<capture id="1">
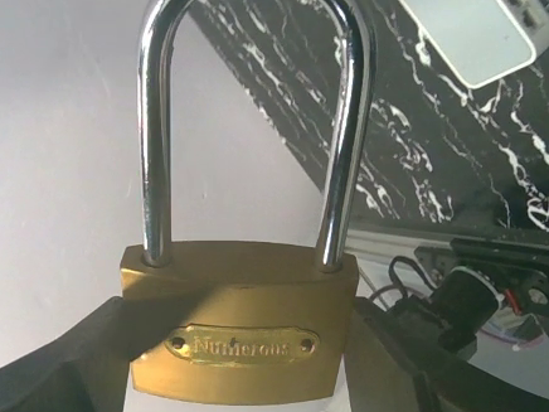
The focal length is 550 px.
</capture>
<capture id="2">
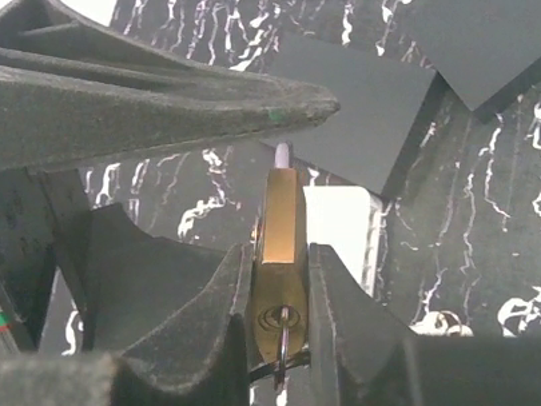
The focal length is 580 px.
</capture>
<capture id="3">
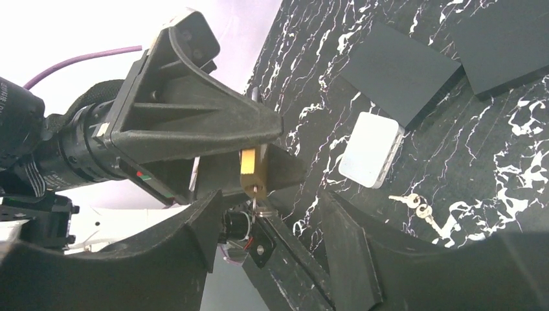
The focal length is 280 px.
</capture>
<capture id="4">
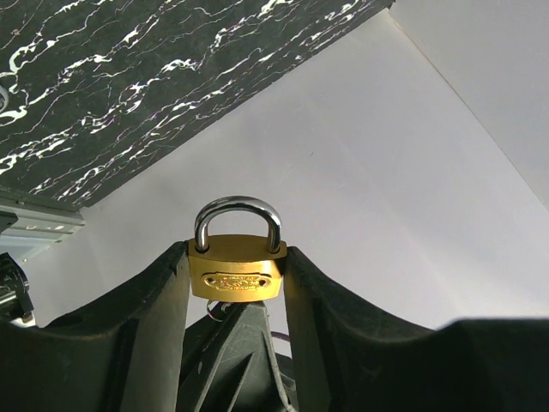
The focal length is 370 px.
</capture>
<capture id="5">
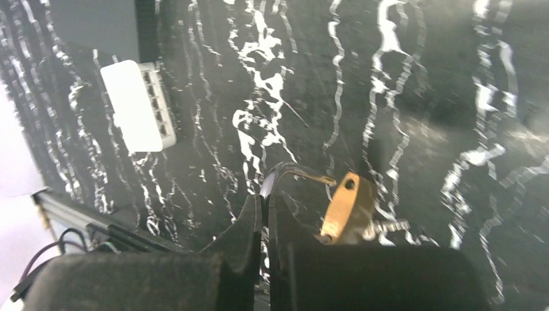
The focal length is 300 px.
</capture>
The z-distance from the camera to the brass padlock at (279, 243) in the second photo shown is 5.0 in.
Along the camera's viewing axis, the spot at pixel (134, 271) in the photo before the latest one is 27.1 in out.
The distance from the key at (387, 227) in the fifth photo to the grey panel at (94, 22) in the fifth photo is 14.2 in.
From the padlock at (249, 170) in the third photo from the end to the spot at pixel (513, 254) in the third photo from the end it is 4.3 in.
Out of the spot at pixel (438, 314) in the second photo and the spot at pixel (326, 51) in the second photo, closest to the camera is the spot at pixel (438, 314) in the second photo.
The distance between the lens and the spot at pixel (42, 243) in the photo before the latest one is 26.0 in.
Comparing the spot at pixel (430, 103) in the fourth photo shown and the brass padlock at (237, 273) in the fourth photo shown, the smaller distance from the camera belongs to the brass padlock at (237, 273) in the fourth photo shown.
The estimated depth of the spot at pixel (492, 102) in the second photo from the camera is 15.2 in.
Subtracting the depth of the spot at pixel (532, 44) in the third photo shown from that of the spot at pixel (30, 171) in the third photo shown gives -3.7 in.
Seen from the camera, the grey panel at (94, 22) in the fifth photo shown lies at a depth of 12.7 in.
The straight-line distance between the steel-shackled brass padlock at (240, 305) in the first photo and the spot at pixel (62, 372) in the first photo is 1.9 in.
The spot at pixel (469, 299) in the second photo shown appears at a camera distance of 15.3 in.
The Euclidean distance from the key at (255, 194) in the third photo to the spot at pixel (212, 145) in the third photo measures 1.5 in.
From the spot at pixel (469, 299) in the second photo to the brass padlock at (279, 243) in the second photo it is 11.8 in.
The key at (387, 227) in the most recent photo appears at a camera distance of 10.1 in.
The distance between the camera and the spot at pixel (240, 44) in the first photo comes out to 26.7 in.
